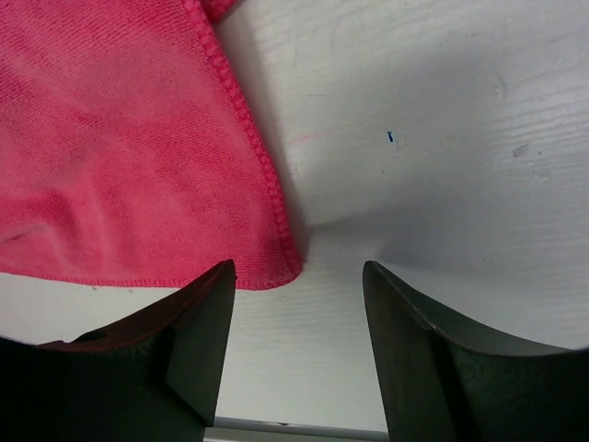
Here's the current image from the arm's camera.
Say which is more distant from the camera: point (61, 263) or point (226, 157). point (61, 263)
Say which is more distant from the camera: point (336, 303) or point (87, 335). point (336, 303)
Say which is more distant from the camera: point (75, 66) or point (512, 139). point (75, 66)
Along the viewing direction, how far away is point (325, 145) (centimetres)? 14.2
